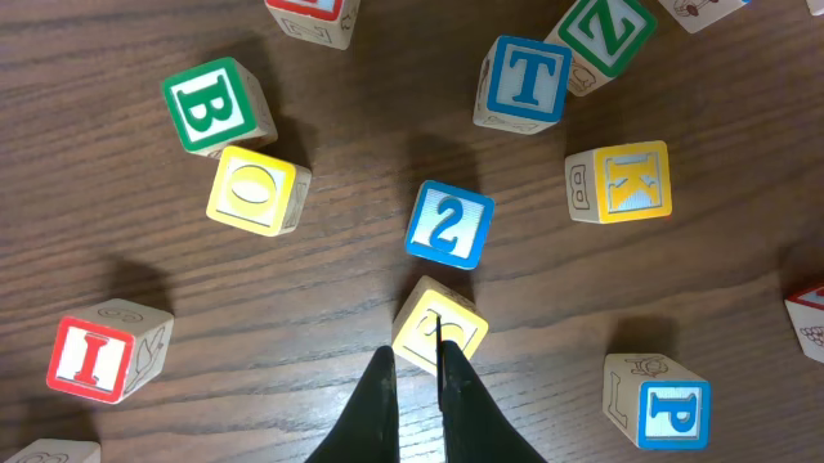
the block at (x=116, y=335) distance along gripper axis (mm) ... 60
required lateral move for the block at (x=116, y=335) ... left
